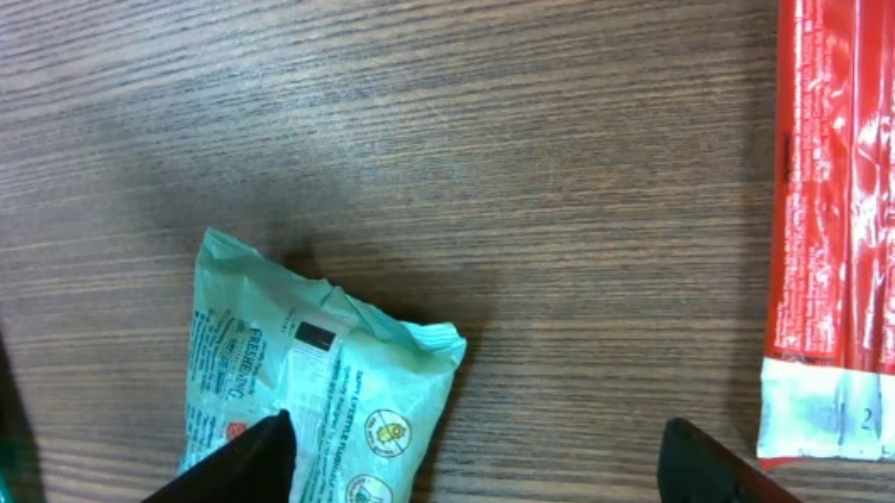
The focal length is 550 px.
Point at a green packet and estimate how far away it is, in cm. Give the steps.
Pixel: (299, 351)
Edge pixels: (188, 365), (425, 452)
Span in the image = sqrt((425 - 188)**2 + (452 - 365)**2) = 252 px
Real span ~ 7.1 cm
Depth = focal length * real span / span in the image = 550 * 7.1 / 252 = 15.5 cm
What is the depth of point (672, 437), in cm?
8.9
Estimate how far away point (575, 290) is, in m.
0.145
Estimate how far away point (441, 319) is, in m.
0.157
